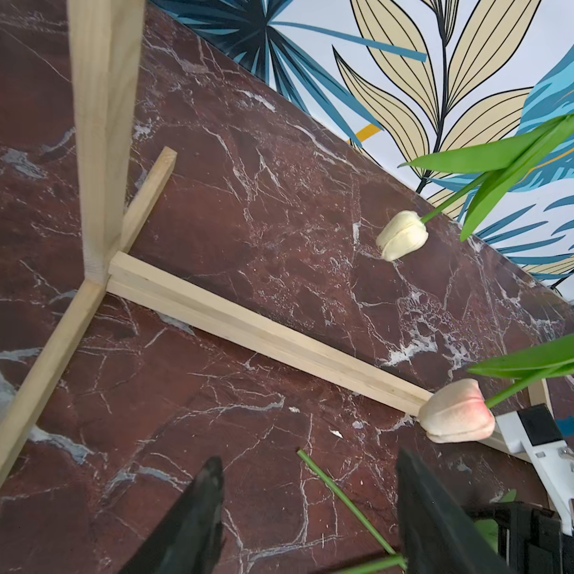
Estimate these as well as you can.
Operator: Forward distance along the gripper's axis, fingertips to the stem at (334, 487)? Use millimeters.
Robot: 118 millimeters
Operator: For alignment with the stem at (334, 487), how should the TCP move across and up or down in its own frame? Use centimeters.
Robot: right by 2 centimeters and down by 19 centimeters
